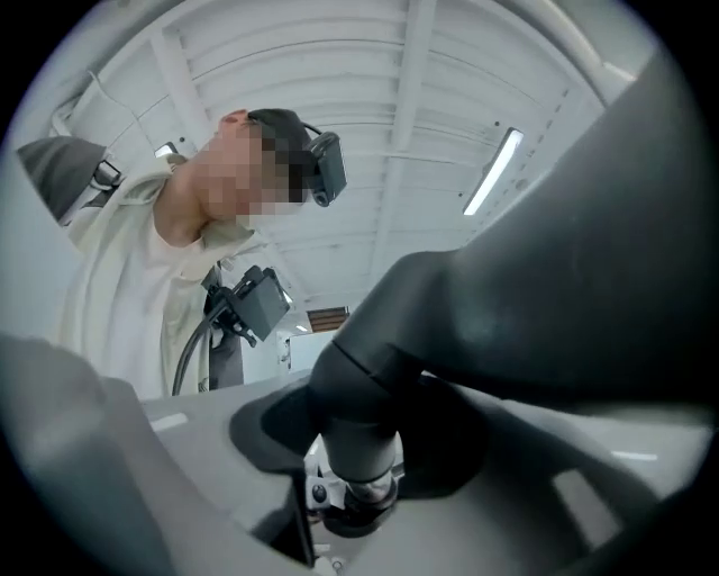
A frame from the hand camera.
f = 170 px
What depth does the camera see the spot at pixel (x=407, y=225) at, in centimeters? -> about 247.8 cm
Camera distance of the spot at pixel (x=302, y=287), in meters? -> about 3.990 m
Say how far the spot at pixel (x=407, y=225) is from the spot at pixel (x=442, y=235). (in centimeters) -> about 80.2 cm
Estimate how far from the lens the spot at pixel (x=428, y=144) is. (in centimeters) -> about 133.7 cm
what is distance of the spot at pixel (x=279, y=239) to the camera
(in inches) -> about 93.8 in
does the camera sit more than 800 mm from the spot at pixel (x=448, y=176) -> yes
